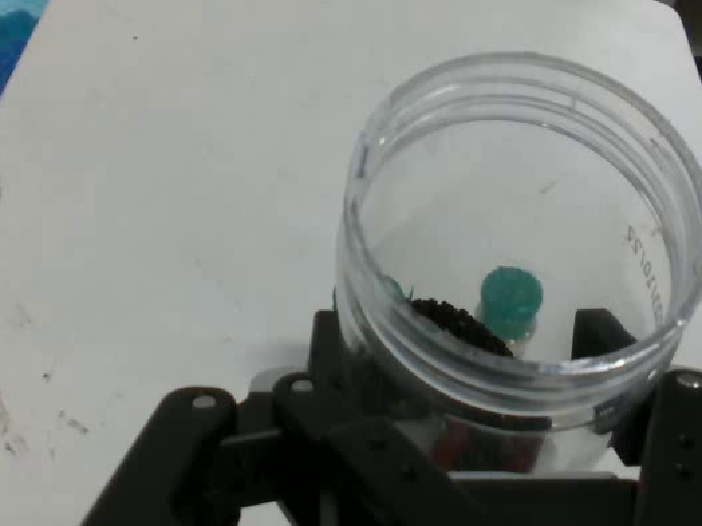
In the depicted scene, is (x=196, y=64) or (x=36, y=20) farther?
(x=36, y=20)

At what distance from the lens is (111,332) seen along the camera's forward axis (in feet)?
1.772

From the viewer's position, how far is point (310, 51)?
725 millimetres

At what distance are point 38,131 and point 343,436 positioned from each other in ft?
2.018

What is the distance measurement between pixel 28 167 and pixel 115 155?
2.66 inches

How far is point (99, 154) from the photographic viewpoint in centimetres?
64.5

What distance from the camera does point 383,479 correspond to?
0.357 ft

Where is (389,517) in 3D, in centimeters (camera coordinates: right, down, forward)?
(0.5, 3.2, 10.4)

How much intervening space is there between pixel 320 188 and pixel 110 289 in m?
0.173

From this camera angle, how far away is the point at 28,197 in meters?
0.617

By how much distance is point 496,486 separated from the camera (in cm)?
11.8

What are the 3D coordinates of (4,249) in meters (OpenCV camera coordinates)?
(-0.251, -0.010, 0.586)

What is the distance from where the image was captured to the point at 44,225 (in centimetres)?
59.9

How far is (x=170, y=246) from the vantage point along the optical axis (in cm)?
58.5

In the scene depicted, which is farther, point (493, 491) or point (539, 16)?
point (539, 16)

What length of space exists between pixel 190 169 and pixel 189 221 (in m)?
0.055

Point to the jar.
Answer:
[533,246]

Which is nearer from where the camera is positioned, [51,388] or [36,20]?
[51,388]
